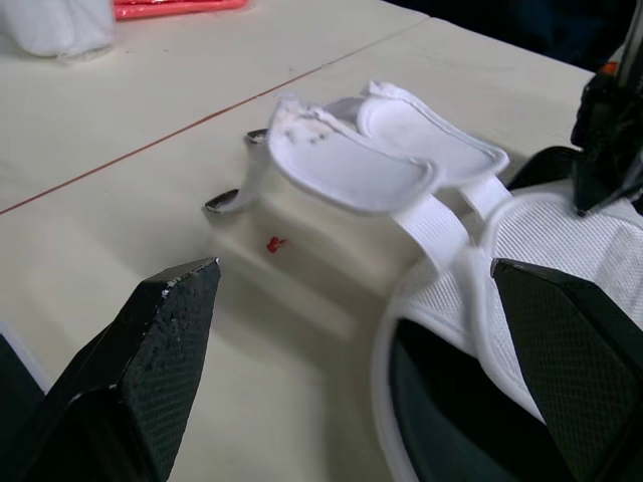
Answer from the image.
please estimate depth for the spot at pixel (600, 273)
A rough figure will do.
Answer:
Measured from the camera, the spot at pixel (600, 273) is 169 millimetres away.
Please tell me the depth of the spot at pixel (163, 153) as seen from the camera. A rough figure will do.
Answer:
From the lens, the spot at pixel (163, 153) is about 279 millimetres away.
how far apart the spot at pixel (163, 153) and the spot at pixel (186, 220)
A rough figure will do.
Answer:
The spot at pixel (163, 153) and the spot at pixel (186, 220) sit about 74 millimetres from each other.
What's the camera depth reading for the spot at pixel (11, 327)? A rough figure will do.
Answer:
The camera's distance to the spot at pixel (11, 327) comes out to 166 millimetres.
At what distance from the camera does the spot at pixel (186, 220) appear? A rough figure will do.
Answer:
Seen from the camera, the spot at pixel (186, 220) lies at a depth of 235 millimetres.
